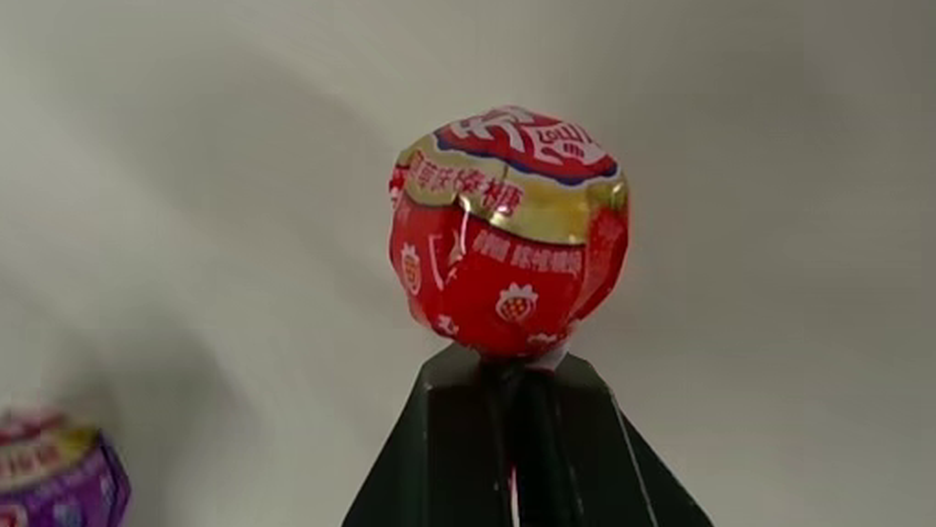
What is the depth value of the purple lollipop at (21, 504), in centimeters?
12.0
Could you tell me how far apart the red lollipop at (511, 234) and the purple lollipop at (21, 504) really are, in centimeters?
9.9
